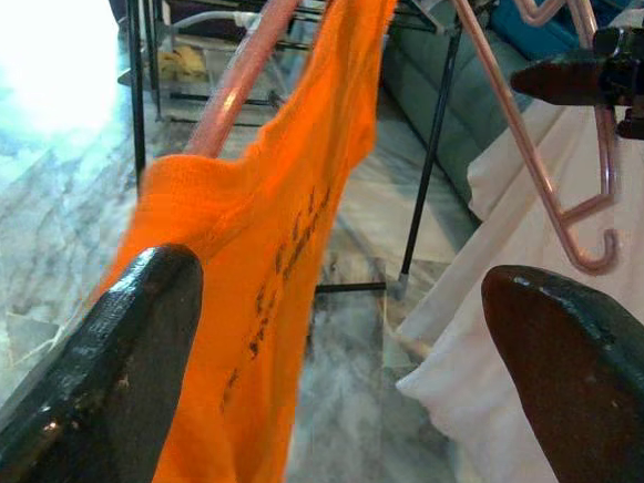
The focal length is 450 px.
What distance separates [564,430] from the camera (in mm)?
76

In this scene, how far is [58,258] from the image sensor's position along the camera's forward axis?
929mm

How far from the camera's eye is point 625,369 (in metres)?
0.062

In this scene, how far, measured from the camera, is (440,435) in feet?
2.810

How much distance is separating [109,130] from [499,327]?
135.6 cm

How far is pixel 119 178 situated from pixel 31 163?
0.697ft

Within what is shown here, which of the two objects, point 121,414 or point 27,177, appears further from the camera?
point 27,177

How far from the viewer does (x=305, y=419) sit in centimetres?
82.6

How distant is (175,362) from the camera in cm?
8.4

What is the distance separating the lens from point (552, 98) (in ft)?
0.892

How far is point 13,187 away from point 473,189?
101.0 centimetres

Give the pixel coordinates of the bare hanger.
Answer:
[537, 171]

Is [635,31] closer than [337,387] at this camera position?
Yes

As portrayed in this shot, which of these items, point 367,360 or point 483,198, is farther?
point 367,360

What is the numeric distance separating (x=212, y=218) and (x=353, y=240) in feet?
3.436

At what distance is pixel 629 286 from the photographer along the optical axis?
1.475ft

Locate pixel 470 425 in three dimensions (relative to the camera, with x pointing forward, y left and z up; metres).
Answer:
(0.653, -0.216, -0.269)

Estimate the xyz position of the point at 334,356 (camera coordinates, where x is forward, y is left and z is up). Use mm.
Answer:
(937, -25, -239)
